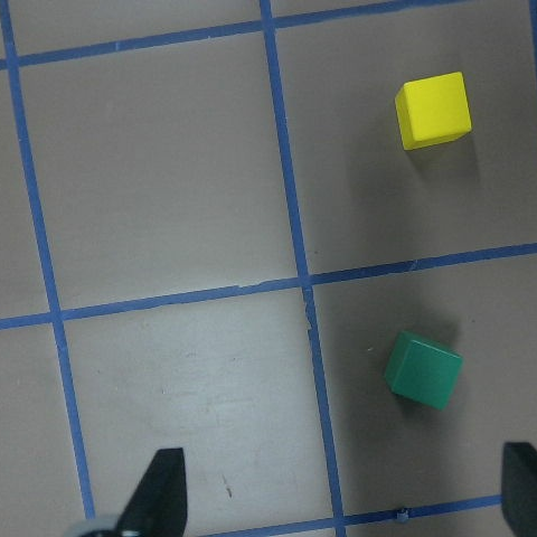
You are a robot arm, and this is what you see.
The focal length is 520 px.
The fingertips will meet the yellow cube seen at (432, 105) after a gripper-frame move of 98 mm right, 165 mm up and 290 mm forward.
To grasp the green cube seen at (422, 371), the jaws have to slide right.
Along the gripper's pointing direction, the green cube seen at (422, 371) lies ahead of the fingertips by 281 mm.
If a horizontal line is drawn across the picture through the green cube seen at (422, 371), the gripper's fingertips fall below it.
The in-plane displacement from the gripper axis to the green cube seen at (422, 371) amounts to 93 mm right and 60 mm down.
